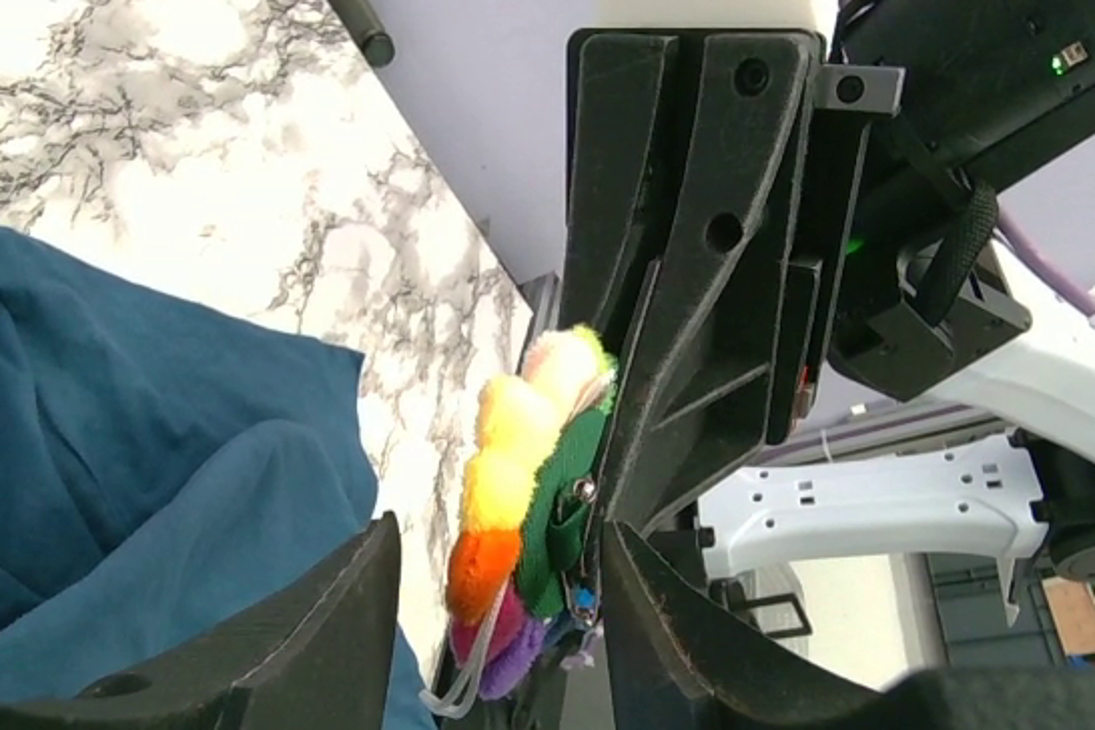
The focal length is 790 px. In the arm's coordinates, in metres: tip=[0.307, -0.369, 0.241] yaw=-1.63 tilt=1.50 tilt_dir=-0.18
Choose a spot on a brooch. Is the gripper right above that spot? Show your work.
Brooch: pixel (520, 430)
Going straight down, the gripper lands at: (498, 538)
Gap right in the image ~ -0.019 m (as if seen from straight overhead; perspective puts the point's pixel right of the landing spot)
Gap up in the image ~ 0.008 m
Image right, in the arm's axes = (cos(yaw), sin(yaw)) = (cos(-1.63), sin(-1.63)) = (-0.059, -0.998)
Image up, in the arm's axes = (-sin(yaw), cos(yaw)) = (0.998, -0.059)
Move = gap right * image right + gap up * image up = -0.019 * (-0.059, -0.998) + 0.008 * (0.998, -0.059) = (0.009, 0.018) m
Target = tip + move = (0.307, -0.369) + (0.009, 0.018) = (0.316, -0.351) m
Length of the move = sqrt(0.009**2 + 0.018**2) = 0.02012 m
Lined up (within 0.02 m)? 0.02012 >= 0.02, so no
